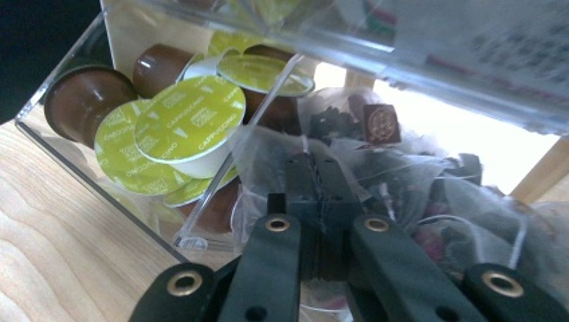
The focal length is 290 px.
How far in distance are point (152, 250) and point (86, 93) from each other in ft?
0.34

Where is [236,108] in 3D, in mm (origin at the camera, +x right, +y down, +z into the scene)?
(-21, -23, 130)

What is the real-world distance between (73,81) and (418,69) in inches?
6.97

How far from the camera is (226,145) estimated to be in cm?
12.0

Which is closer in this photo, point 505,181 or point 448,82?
point 448,82

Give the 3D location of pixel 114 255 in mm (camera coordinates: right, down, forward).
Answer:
(-108, 61, 185)

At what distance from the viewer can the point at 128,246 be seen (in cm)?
19.0

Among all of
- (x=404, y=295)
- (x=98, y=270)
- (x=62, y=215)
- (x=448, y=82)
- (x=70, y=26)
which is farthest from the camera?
(x=70, y=26)

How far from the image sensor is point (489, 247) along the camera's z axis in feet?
0.26

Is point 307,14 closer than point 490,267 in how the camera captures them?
No

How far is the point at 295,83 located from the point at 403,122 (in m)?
0.06

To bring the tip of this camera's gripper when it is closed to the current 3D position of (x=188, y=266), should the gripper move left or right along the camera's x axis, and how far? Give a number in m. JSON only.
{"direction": "left", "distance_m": 0.028}

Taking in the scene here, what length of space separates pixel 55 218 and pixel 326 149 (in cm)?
20.7

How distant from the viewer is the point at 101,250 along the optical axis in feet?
0.62

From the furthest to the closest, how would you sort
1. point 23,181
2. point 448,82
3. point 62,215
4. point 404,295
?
point 23,181
point 62,215
point 448,82
point 404,295

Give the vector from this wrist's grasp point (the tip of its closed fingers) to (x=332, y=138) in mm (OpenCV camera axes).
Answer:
(14, -17, 26)

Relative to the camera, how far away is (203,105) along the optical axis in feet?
0.44

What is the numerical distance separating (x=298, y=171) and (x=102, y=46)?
161mm

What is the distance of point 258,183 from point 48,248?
17.9 cm

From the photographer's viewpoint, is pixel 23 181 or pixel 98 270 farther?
pixel 23 181

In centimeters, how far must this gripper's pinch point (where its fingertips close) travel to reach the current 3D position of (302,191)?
3.2

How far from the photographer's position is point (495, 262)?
0.08 m

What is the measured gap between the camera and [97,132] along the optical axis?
0.475 feet

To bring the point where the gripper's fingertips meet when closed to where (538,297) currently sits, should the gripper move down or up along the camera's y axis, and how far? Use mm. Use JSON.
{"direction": "down", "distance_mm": 17}

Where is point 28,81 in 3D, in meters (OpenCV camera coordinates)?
(-0.698, -0.218, 0.793)

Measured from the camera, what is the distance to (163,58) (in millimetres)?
180

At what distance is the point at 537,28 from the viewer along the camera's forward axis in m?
0.06
